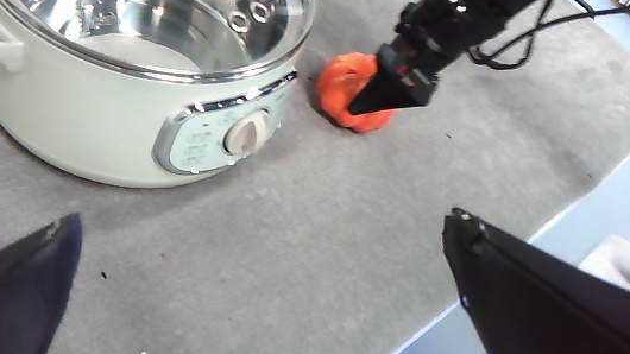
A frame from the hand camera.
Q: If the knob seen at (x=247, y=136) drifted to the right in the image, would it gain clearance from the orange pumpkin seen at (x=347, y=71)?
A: no
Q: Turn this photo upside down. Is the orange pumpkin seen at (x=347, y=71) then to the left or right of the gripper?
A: left
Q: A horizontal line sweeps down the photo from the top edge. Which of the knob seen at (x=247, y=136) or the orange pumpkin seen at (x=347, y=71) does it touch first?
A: the orange pumpkin
